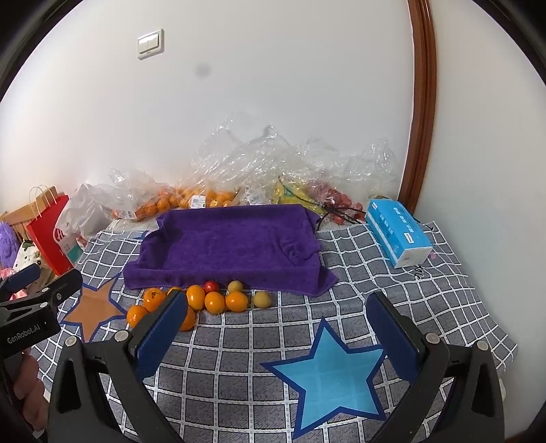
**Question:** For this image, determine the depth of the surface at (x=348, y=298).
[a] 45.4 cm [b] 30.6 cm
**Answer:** [b]

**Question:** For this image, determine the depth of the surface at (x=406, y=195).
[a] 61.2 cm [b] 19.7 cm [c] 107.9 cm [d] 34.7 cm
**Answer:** [a]

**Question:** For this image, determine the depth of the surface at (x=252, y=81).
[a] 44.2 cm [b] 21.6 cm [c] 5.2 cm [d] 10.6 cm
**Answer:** [a]

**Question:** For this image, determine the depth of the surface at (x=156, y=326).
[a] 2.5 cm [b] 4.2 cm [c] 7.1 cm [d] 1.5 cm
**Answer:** [c]

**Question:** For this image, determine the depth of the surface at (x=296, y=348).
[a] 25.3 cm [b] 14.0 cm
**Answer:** [a]

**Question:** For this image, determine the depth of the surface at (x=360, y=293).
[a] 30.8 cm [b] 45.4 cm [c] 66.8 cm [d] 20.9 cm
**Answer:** [a]

